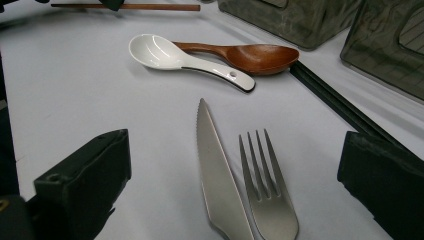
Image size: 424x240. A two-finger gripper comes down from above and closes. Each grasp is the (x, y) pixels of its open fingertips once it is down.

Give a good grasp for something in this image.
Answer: [[205, 96], [212, 41]]

